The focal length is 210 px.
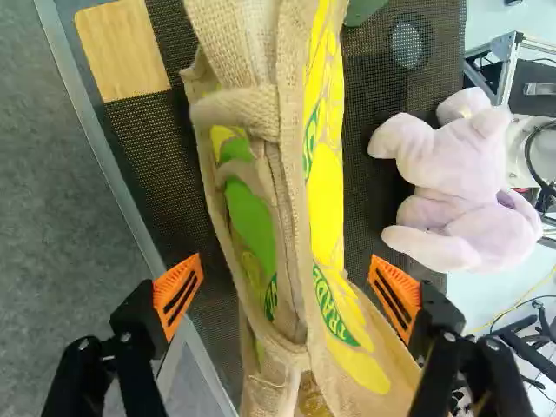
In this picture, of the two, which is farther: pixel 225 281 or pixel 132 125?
pixel 225 281

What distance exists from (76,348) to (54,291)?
0.585 feet

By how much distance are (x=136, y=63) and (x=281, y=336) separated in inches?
16.10

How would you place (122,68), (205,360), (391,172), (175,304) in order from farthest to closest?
(205,360) > (391,172) > (122,68) > (175,304)

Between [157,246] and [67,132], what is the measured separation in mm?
216

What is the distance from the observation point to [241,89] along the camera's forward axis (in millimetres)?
89

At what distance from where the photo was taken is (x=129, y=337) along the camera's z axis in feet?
0.335

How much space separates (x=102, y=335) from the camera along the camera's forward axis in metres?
0.251

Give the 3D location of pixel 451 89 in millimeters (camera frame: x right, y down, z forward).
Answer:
(311, -238, 382)

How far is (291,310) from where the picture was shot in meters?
0.128

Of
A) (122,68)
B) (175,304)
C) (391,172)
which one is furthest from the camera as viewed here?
(391,172)

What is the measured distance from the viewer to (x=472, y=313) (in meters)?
1.606

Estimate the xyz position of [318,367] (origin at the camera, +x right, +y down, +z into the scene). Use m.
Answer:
(0.021, 0.097, 0.132)

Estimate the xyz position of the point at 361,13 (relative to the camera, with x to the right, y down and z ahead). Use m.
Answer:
(0.108, -0.286, 0.287)

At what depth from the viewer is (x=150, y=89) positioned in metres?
0.316

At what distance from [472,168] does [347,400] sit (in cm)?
32.8

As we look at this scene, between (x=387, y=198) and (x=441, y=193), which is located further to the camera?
(x=387, y=198)

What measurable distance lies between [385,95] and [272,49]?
0.372 meters

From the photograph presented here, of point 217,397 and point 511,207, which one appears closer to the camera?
point 511,207

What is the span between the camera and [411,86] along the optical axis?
371 mm

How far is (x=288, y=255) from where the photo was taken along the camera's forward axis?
4.30 inches

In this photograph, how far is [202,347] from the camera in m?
0.491

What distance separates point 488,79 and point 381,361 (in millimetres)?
747
